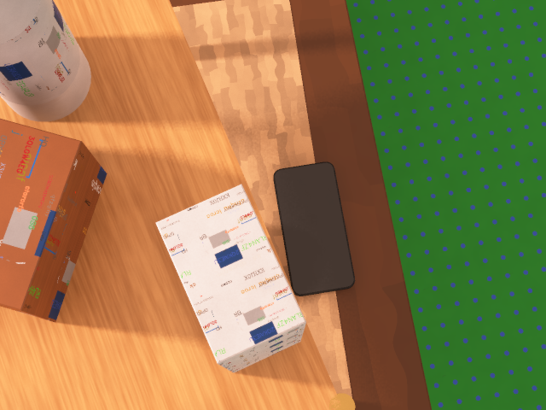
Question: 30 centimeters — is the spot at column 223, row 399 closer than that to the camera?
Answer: no

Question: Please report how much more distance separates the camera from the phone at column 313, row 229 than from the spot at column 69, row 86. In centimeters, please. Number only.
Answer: 33.4

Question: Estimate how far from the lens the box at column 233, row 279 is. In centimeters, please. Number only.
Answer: 49.6

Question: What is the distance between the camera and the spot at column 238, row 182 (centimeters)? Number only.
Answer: 68.3

